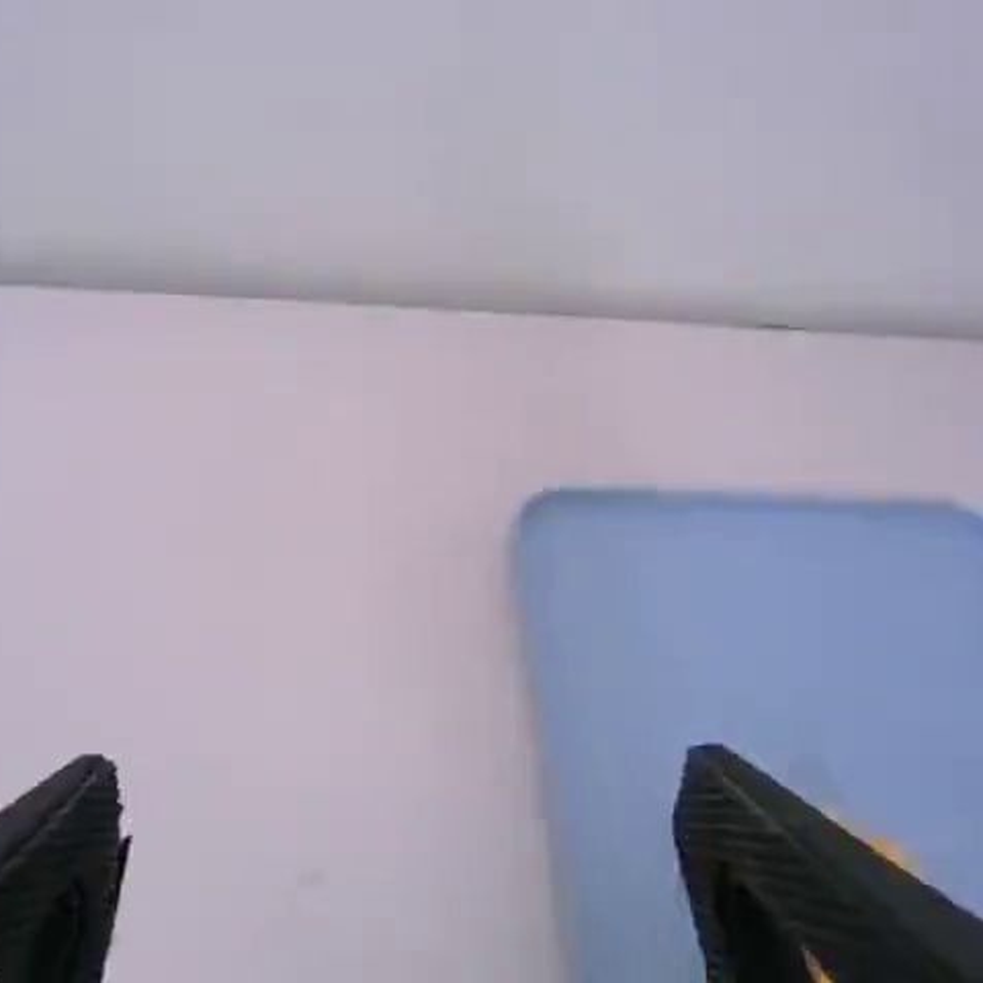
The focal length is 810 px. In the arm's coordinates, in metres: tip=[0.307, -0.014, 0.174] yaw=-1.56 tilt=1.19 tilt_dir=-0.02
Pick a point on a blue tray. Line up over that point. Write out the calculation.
Blue tray: at (857, 644)
Spot straight below the gripper: below the image
Offset right in the image: about 0.231 m
Offset up in the image: about 0.163 m
Image right, in the arm's axes = (cos(yaw), sin(yaw)) = (cos(-1.56), sin(-1.56)) = (0.011, -1.000)
Image up, in the arm's axes = (-sin(yaw), cos(yaw)) = (1.000, 0.011)
Move = offset right * image right + offset up * image up = 0.231 * (0.011, -1.000) + 0.163 * (1.000, 0.011) = (0.166, -0.229) m
New position = tip + move = (0.307, -0.014) + (0.166, -0.229) = (0.473, -0.243) m
Distance to move = sqrt(0.166^2 + (-0.229)^2) = 0.283 m
Lined up already (within 0.02 m)? 0.283 >= 0.02, so no
